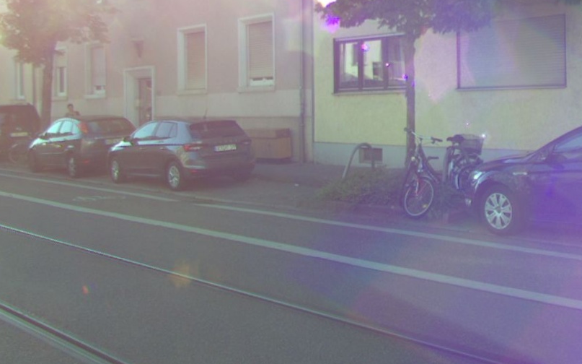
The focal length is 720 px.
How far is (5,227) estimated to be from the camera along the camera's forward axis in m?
10.6

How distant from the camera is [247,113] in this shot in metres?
20.0

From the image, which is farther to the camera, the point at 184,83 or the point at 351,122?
the point at 184,83

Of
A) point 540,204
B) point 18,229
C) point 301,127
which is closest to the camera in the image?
point 540,204

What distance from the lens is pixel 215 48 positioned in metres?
21.1

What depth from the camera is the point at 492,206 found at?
8.72m

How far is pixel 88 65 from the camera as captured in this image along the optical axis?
28.0m

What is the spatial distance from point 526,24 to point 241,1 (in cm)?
943

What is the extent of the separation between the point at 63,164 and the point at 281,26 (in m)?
6.28

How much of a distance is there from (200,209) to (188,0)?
11388 millimetres

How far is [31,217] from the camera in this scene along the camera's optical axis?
459 inches

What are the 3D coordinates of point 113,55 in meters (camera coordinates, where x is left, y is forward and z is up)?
(5.95, 26.19, 4.28)

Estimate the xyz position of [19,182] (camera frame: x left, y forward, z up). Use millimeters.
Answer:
(6128, 18514, 76)

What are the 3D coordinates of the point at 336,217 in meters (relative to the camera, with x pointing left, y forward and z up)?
(-0.69, 10.92, -0.51)

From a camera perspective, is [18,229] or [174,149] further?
[174,149]

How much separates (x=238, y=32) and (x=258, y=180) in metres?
5.31

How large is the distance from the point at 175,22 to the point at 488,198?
15942 millimetres

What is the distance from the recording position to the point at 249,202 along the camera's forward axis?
1337 centimetres

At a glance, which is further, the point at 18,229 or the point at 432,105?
the point at 432,105

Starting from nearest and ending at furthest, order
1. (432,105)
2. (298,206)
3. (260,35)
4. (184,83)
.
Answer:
(298,206)
(432,105)
(260,35)
(184,83)

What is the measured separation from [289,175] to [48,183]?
5.71 meters

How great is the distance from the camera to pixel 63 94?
30.3m

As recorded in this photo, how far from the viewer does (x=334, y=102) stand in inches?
671
